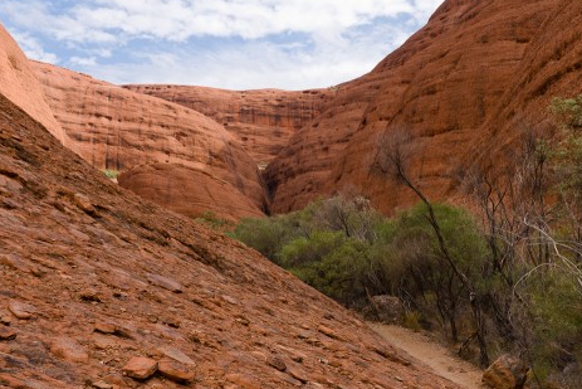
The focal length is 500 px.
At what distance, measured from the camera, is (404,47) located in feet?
199

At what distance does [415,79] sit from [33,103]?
34.5 m

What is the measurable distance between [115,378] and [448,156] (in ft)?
120

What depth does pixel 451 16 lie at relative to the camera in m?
55.1

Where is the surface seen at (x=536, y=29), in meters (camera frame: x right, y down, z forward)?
(18.46, -12.43, 37.24)

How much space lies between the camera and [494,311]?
1544 centimetres

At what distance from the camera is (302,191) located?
6186 cm

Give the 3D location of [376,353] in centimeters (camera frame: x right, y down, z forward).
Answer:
(115, 213, 682)

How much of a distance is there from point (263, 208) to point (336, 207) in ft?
116

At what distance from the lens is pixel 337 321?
7.67 m

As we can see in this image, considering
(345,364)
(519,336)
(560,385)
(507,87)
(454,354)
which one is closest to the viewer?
(345,364)

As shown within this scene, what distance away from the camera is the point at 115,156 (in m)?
63.2

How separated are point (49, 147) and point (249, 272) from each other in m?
3.63

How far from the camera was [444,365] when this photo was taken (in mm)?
14362

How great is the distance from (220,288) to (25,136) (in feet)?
12.8

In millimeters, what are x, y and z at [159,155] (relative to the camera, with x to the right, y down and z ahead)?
(-17447, -5176, 64854)

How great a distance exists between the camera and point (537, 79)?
91.1ft

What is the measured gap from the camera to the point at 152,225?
690cm

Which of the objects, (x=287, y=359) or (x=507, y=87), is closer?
(x=287, y=359)

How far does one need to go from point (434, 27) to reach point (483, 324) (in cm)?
4756

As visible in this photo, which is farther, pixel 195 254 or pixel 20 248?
pixel 195 254

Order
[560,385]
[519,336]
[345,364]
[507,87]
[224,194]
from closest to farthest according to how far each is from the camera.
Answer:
[345,364], [560,385], [519,336], [507,87], [224,194]

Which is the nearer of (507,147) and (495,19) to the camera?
(507,147)
